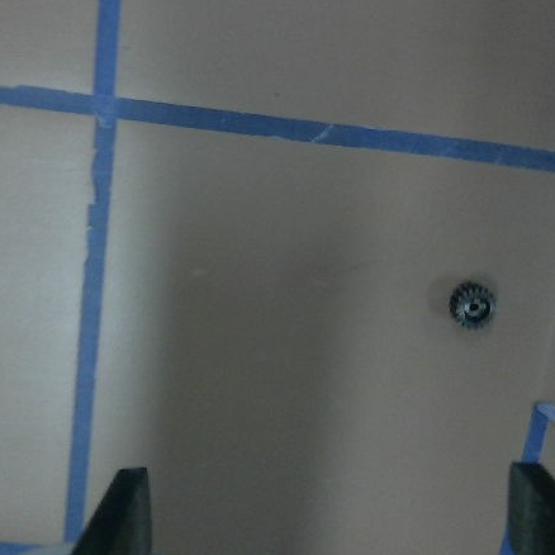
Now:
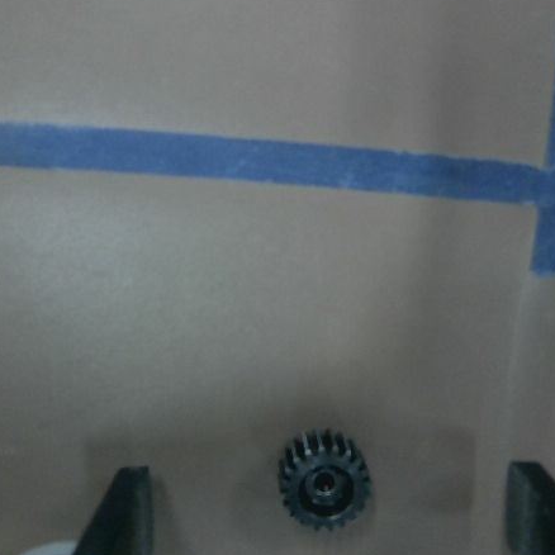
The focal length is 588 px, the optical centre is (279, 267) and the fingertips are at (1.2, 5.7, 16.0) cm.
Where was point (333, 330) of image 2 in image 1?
[483, 234]
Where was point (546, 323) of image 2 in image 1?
out of view
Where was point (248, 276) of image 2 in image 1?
[446, 206]
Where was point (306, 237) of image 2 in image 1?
[475, 188]
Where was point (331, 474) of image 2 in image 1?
[477, 303]
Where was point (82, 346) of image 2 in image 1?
[361, 237]
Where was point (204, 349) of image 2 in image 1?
[420, 240]
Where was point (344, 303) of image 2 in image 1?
[489, 222]
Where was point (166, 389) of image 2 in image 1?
[399, 259]
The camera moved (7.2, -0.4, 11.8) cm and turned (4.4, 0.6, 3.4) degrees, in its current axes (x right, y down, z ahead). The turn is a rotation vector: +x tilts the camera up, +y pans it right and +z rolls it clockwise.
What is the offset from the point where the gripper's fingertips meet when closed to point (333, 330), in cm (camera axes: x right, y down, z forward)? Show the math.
In image 1: (483, 234)
Lens distortion: small
Without the rotation = (483, 234) rotated by (-4.4, -0.6, -3.4) degrees = (475, 267)
Parallax in x = 475 - 333 = 142 px
Pixels from centre = 475 - 279 = 196 px
Depth = (focal length * move right - pixels from centre * move ahead) / parallax = (588 * 7.2 - 196 * 11.8) / 142 = (4233.6 - 2312.8) / 142 = 1920.8 / 142 = 13.5 cm
Right of the camera = (x - centre x) * depth / focal length = (333 - 279) * 13.5 / 588 = 1.2 cm
Down from the camera = (y - centre y) * depth / focal length = (330 - 267) * 13.5 / 588 = 1.4 cm
Offset = (right, down, depth) - fingertips = (1.2, 1.4, 13.5) - (1.2, 5.7, 16.0) = (0.0, -4.3, -2.5) cm
Is that point where the fingertips would close? no
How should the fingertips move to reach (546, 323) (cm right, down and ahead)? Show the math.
In image 1: out of view, so can't triangulate
Estimated depth ~ 14.7 cm
Right of the camera = (x - centre x) * depth / focal length = (546 - 279) * 14.7 / 588 = 6.7 cm
Down from the camera = (y - centre y) * depth / focal length = (323 - 267) * 14.7 / 588 = 1.4 cm
Offset = (right, down, depth) - fingertips = (6.7, 1.4, 14.7) - (1.2, 5.7, 16.0) = (5.5, -4.3, -1.3) cm
Is that point where the fingertips would close? no
